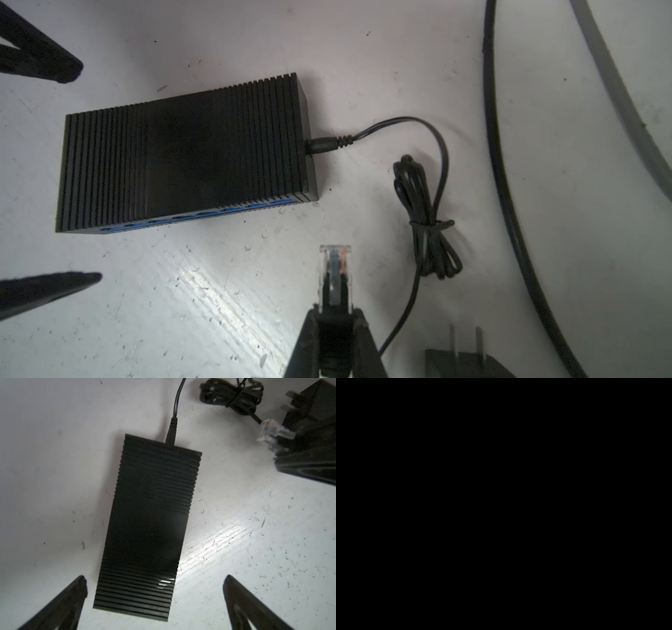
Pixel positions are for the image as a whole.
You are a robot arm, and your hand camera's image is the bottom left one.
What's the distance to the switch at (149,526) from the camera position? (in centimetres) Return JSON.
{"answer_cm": 12}

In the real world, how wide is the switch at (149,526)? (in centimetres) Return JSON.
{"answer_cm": 6}

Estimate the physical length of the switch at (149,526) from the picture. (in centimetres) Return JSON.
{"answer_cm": 14}

